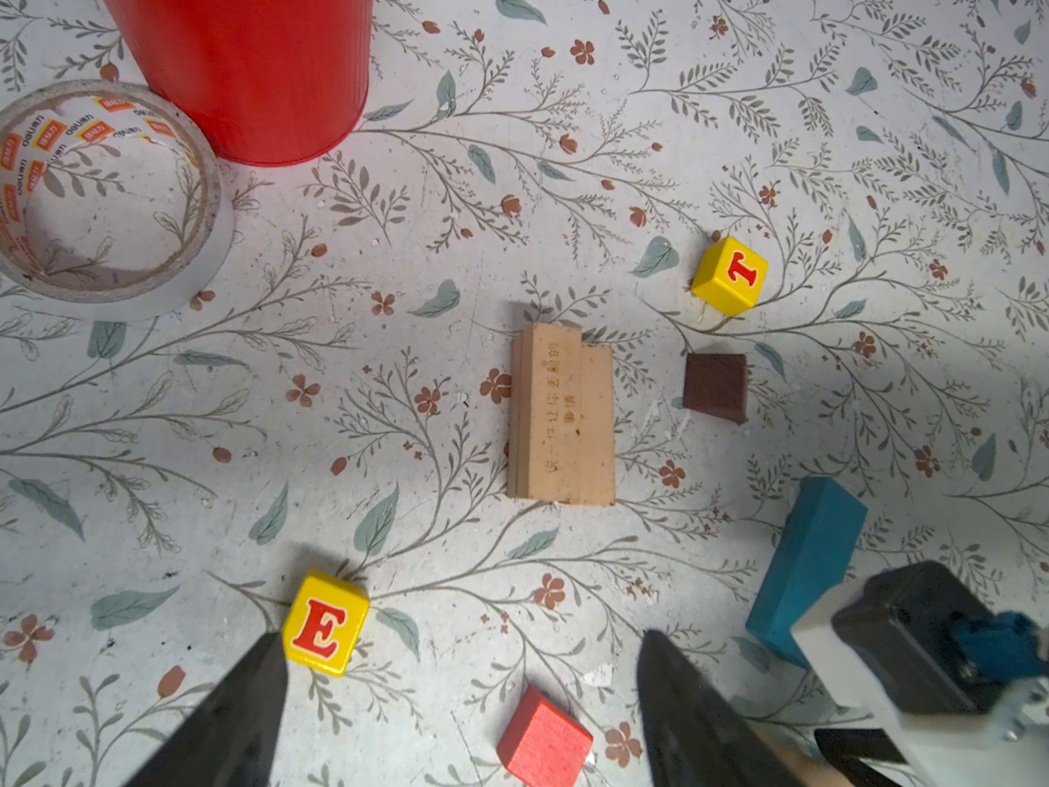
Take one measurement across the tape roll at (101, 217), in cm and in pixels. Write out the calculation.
Real span ~ 9.4 cm
Edge pixels: (98, 82), (98, 319)
Apparent span = 319 - 82 = 237 px
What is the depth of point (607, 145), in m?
0.286
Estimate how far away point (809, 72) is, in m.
0.335
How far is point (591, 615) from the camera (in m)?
0.237
